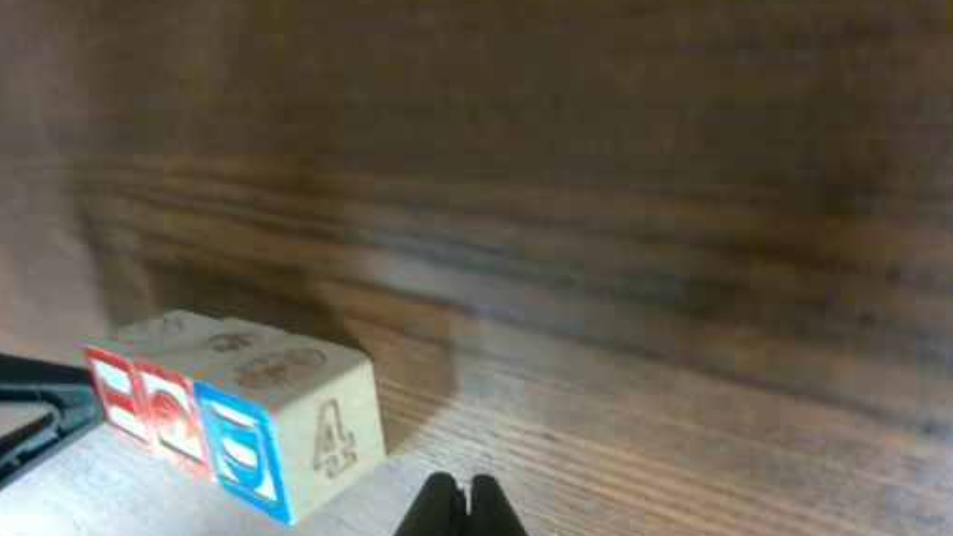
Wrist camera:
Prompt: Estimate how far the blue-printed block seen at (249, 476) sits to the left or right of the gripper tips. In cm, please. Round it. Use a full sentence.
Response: The lateral shift required before the jaws line up with the blue-printed block seen at (249, 476) is 5 centimeters to the left.

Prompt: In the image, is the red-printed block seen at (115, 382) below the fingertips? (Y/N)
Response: N.

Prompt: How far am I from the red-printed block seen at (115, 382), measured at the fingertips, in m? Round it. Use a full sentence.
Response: The red-printed block seen at (115, 382) lies roughly 0.12 meters from the fingertips.

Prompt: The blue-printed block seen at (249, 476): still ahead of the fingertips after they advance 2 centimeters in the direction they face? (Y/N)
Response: Y.

